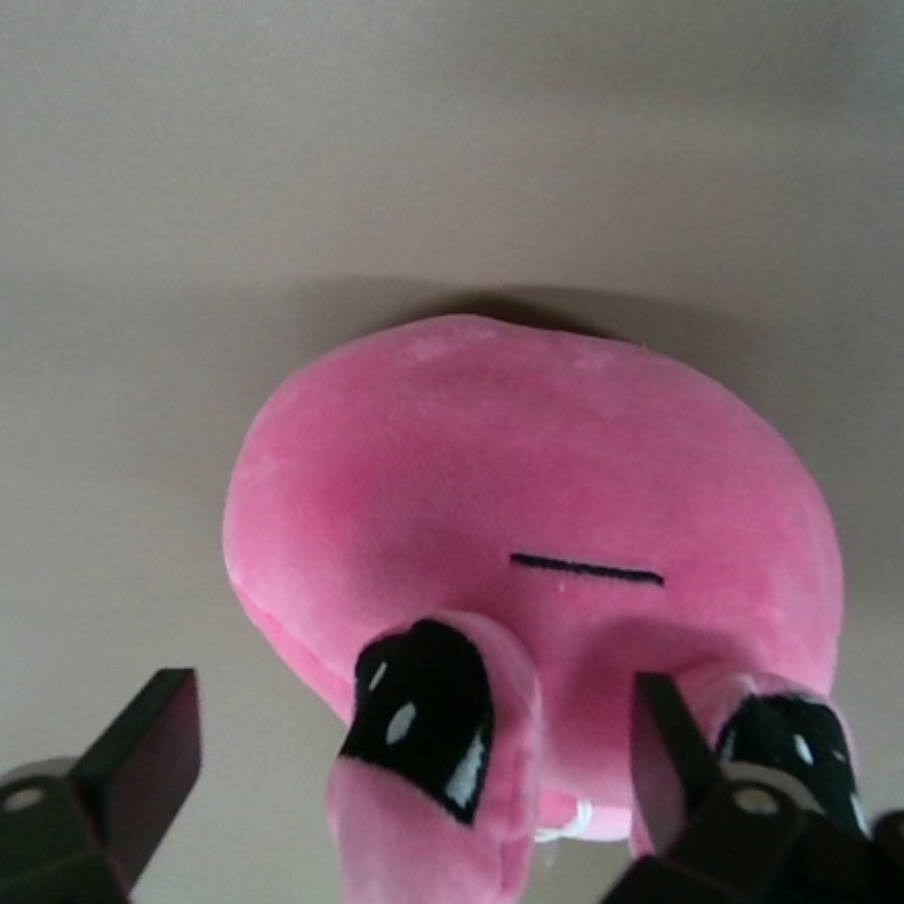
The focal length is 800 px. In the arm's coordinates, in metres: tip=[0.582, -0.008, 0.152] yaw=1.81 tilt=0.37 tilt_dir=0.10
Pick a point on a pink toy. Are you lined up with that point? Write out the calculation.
Pink toy: pixel (488, 517)
Going straight down, the gripper lands at: (414, 724)
Error right in the picture ≈ 0.014 m
Error up in the picture ≈ 0.024 m
Picture right, in the arm's axes = (cos(yaw), sin(yaw)) = (cos(1.81), sin(1.81)) = (-0.237, 0.972)
Picture up, in the arm's axes = (-sin(yaw), cos(yaw)) = (-0.972, -0.237)
Move = error right × picture right + error up × picture up = 0.014 × (-0.237, 0.972) + 0.024 × (-0.972, -0.237) = (-0.027, 0.008) m
Target = tip + move = (0.582, -0.008) + (-0.027, 0.008) = (0.555, 0.000) m
Distance to move = √((-0.027)² + 0.008²) = 0.028 m
Lined up (within 0.02 m)? 0.028 ≥ 0.02, so no
